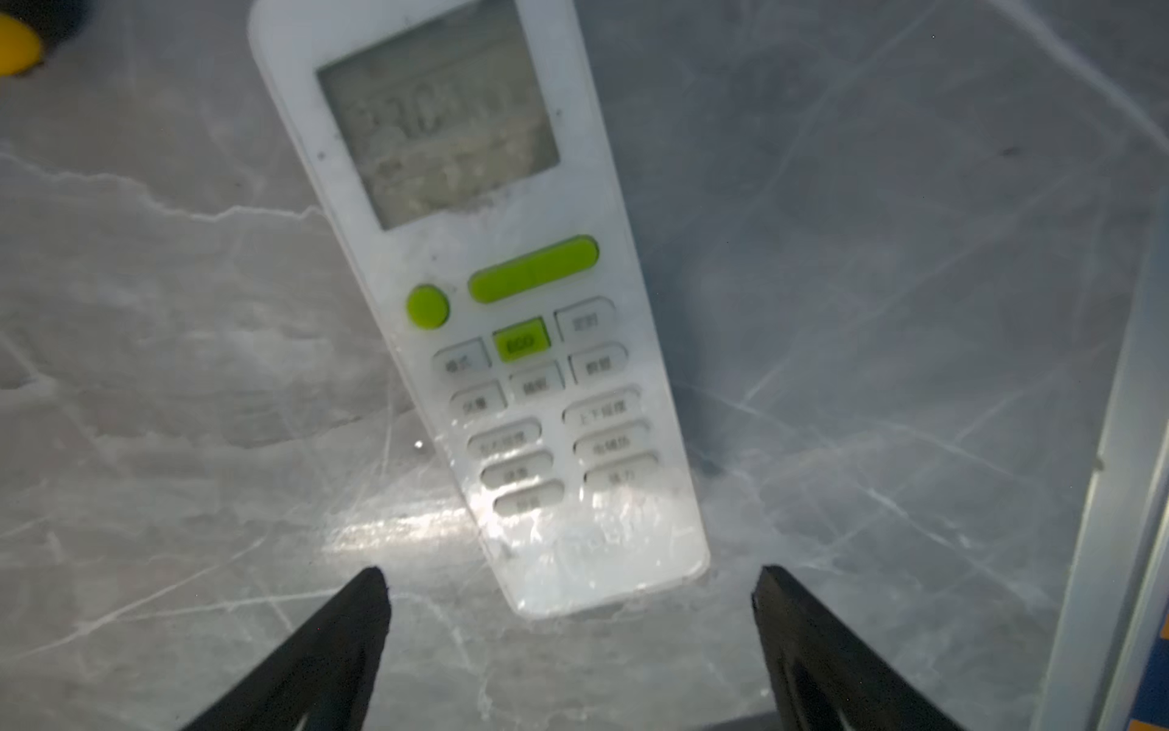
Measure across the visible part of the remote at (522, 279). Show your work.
Actual span ~ 5.7 cm
Edge pixels: (373, 317), (636, 250)
Apparent span = sqrt((636 - 373)**2 + (317 - 250)**2) = 271 px
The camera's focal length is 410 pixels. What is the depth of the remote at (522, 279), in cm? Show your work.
Distance from the camera = focal length * actual span / apparent span = 410 * 5.7 / 271 = 8.6 cm
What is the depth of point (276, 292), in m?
0.100
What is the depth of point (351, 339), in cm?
10.4
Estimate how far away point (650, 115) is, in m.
0.088
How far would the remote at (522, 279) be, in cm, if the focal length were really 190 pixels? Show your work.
Distance from the camera = focal length * actual span / apparent span = 190 * 5.7 / 271 = 4.0 cm
